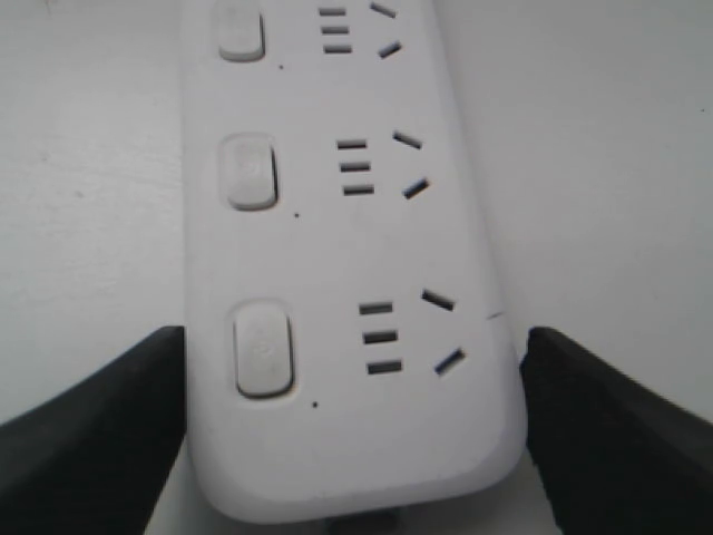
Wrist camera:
<question>Camera distance of the endmost switch at (261, 323)? Report lengths in millimeters. Roughly is fine. Say it as you would aloud.</question>
<answer>One hundred fifteen millimetres</answer>
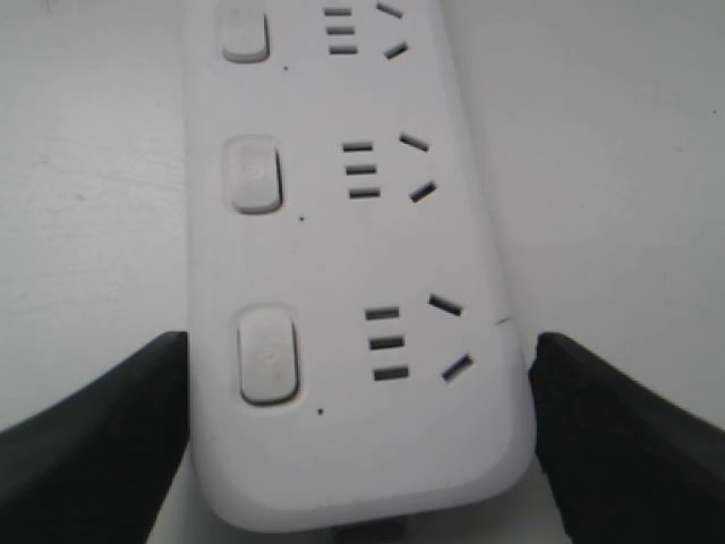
<question>Camera distance of the endmost switch at (265, 329)? Report lengths in millimeters. Roughly is fine. Say it as you would aloud.</question>
<answer>One hundred fourteen millimetres</answer>
